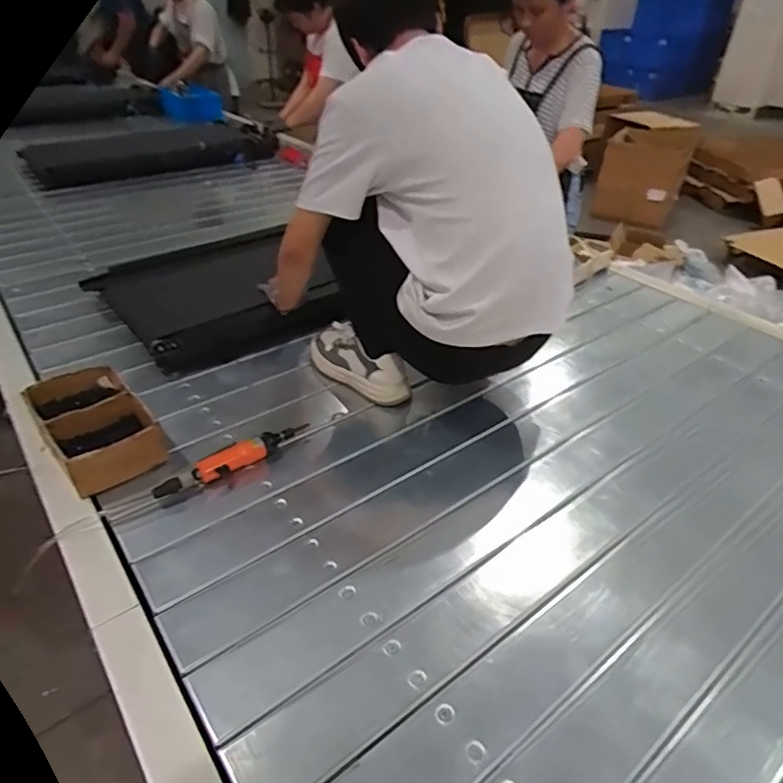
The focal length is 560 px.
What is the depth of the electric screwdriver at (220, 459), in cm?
96.6
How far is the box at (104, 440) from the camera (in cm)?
99.2
